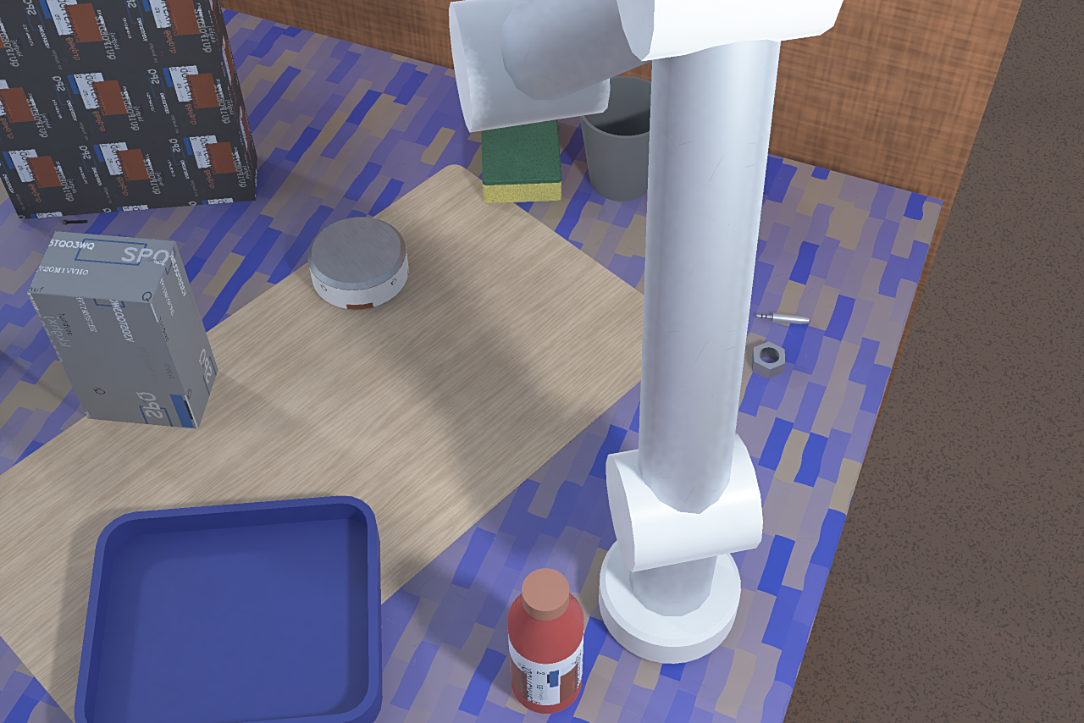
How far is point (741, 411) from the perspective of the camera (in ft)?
3.543

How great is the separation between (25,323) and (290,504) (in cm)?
32.5

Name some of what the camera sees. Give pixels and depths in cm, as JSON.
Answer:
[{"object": "can", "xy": [358, 263], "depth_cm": 113.4}, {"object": "tray", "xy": [235, 615], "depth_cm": 96.7}]

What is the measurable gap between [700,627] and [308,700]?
0.279m

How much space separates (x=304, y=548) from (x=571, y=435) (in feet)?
0.749

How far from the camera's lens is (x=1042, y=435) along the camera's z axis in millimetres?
2042

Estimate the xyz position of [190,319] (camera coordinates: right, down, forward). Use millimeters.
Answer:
(-273, -33, 1031)

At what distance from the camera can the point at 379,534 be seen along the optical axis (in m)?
1.012

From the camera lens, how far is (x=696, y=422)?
2.505ft

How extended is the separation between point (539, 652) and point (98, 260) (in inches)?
17.04

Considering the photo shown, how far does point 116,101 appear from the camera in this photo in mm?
1120

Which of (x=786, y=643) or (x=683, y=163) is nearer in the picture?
(x=683, y=163)

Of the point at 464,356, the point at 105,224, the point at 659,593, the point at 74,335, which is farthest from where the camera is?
the point at 105,224

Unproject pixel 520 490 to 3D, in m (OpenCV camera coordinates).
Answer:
(-0.017, 0.101, 1.035)

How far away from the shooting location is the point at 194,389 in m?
1.053

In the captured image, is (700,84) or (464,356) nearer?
(700,84)

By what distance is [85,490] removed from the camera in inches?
40.84

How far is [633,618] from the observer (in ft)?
3.049
